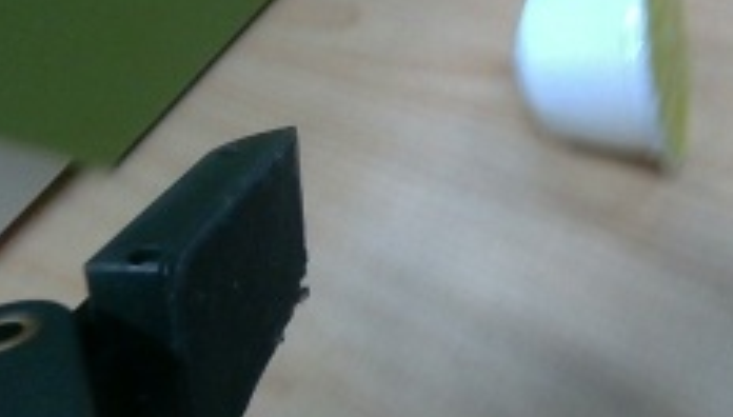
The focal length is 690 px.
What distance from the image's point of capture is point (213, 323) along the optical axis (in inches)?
2.91

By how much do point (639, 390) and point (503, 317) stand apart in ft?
0.10

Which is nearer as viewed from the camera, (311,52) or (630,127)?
(630,127)

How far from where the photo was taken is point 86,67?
16.3 cm

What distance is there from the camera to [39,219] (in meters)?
0.18

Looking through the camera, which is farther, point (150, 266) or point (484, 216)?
point (484, 216)

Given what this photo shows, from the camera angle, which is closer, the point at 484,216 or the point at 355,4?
the point at 484,216

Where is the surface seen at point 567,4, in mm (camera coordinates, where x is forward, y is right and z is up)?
(135, 41, 42)

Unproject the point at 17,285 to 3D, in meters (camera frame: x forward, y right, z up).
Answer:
(0.170, -0.076, -0.016)

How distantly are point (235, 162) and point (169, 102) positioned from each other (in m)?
0.11

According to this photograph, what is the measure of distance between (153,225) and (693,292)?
0.11 m

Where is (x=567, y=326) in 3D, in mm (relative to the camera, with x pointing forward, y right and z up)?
(138, 41, -24)

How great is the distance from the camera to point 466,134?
16.8 cm

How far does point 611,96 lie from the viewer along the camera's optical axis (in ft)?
0.44

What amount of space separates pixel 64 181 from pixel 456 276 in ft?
0.33

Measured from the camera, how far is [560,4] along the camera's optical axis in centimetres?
13.6

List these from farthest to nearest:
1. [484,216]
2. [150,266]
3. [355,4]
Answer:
[355,4]
[484,216]
[150,266]

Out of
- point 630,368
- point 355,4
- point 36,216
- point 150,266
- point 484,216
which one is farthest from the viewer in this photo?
point 355,4

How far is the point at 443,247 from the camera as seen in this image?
15.3cm

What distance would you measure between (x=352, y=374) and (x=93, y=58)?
9.1 centimetres

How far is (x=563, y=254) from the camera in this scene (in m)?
0.15

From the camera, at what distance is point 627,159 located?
0.15m
